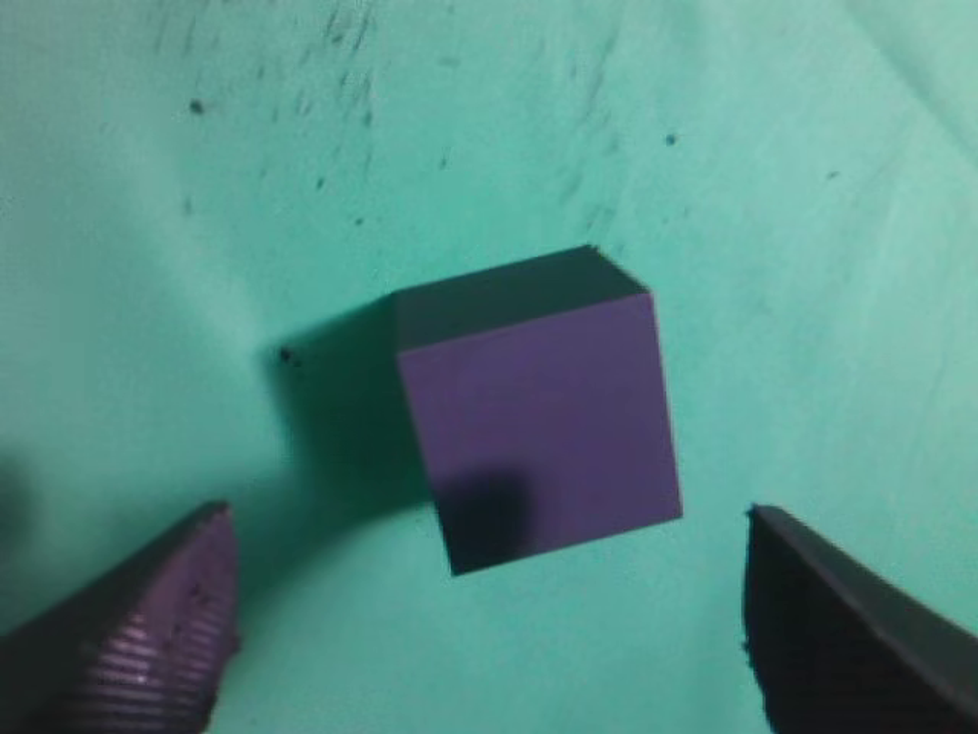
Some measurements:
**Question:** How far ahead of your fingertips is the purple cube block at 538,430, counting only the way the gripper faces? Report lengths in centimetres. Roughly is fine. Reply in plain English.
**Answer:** In the gripper's forward direction, the gap from the tips to the purple cube block at 538,430 measures 5 cm.

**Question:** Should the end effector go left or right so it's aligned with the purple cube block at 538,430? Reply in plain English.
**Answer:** To grasp the purple cube block at 538,430, the jaws have to slide right.

